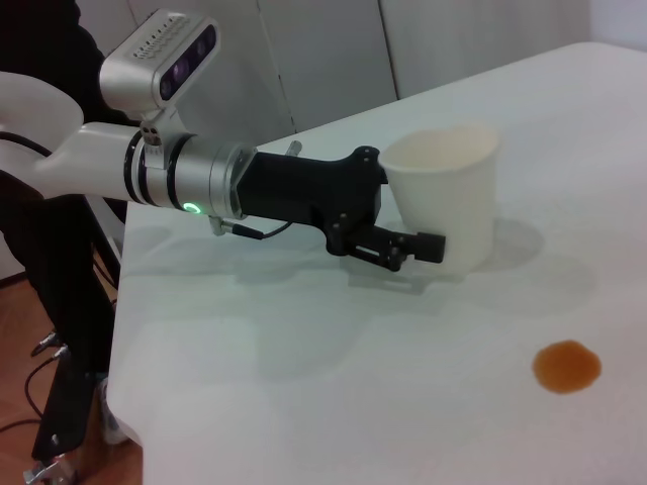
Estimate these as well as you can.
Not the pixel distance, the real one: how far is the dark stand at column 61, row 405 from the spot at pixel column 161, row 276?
114.3 centimeters
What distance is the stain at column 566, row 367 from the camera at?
31.5 centimeters
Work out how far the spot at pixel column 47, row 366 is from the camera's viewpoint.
174.5 centimeters
